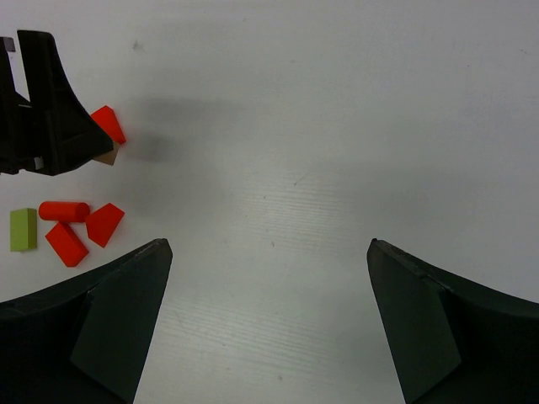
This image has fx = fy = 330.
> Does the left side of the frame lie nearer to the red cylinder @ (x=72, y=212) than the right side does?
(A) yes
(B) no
(A)
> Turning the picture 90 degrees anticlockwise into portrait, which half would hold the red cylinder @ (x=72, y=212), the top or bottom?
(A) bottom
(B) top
(A)
